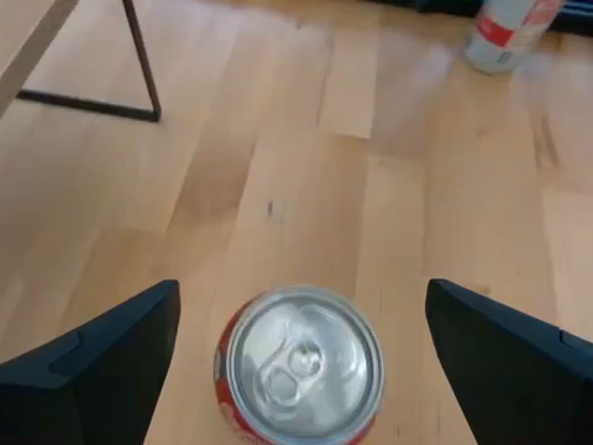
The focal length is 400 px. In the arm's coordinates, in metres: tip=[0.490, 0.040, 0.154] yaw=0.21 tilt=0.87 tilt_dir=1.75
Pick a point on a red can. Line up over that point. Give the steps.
Red can: at (297, 364)
Going straight down, the gripper lands at: (286, 332)
Error right in the image ≈ 0.004 m
Error up in the image ≈ -0.011 m
Image right, in the arm's axes = (cos(yaw), sin(yaw)) = (cos(0.21), sin(0.21)) = (0.978, 0.208)
Image up, in the arm's axes = (-sin(yaw), cos(yaw)) = (-0.208, 0.978)
Move = error right × image right + error up × image up = 0.004 × (0.978, 0.208) + (-0.011) × (-0.208, 0.978) = (0.006, -0.010) m
Goal = tip + move = (0.490, 0.040) + (0.006, -0.010) = (0.496, 0.030) m
Distance to move = √(0.006² + (-0.010)²) = 0.012 m
Lined up before the move (within 0.02 m)? 0.012 < 0.02, so yes
